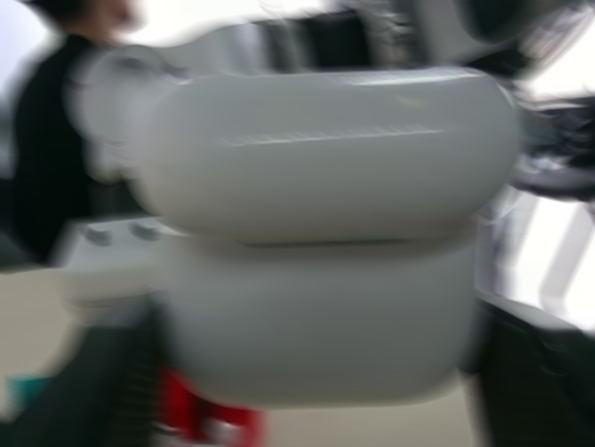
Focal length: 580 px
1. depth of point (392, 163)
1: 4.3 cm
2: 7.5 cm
2
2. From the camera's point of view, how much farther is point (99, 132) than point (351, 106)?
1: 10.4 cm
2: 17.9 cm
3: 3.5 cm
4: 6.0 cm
2
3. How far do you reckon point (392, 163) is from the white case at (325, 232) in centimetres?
1.3 cm.
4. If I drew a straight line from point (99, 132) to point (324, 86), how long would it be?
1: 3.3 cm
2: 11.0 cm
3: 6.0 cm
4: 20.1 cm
4
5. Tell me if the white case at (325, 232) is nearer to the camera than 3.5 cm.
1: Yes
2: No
2
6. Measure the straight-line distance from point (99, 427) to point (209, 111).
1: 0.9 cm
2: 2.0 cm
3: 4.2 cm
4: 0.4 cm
3
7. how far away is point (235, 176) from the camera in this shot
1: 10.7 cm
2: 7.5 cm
2
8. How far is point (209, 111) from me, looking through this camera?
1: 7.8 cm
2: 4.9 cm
1
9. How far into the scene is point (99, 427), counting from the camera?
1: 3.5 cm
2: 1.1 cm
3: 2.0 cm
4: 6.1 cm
4
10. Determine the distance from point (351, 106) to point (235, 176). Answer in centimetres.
1.8 cm.
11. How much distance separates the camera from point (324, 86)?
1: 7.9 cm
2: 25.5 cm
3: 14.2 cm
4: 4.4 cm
1
